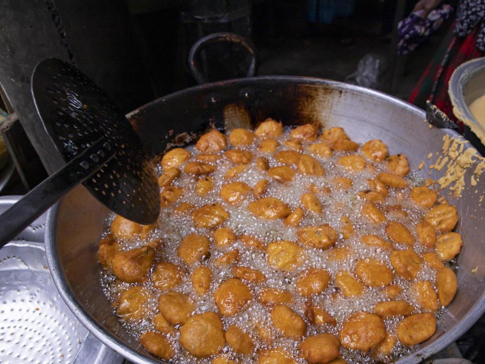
The z-distance from the camera to the cloth rag at (420,27) is 1034 millimeters.
The camera depth at the skimmer perforated disc is 432 millimeters.
Judging by eye, the surface at (2,307) is 582 millimeters from the camera.
The camera depth at the surface at (171,227) is 551 millimeters.
distance from the cloth rag at (420,27) to the skimmer perforated disc at (86,127) is roughly 870 millimeters
Along the camera's viewing axis, the surface at (14,287) is 600 millimeters out.
